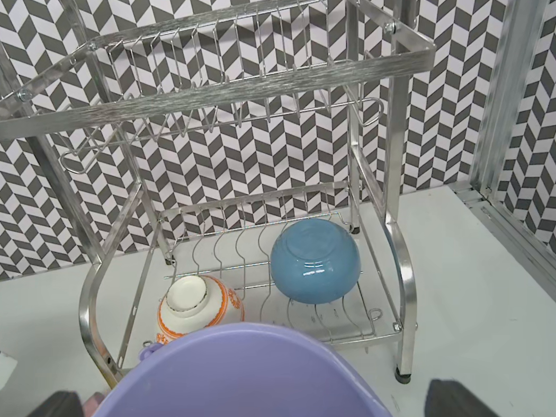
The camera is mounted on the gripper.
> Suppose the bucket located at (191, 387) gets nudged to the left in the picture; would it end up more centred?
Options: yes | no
no
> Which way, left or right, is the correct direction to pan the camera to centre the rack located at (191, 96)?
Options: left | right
left
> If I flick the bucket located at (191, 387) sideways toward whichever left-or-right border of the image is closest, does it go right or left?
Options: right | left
left
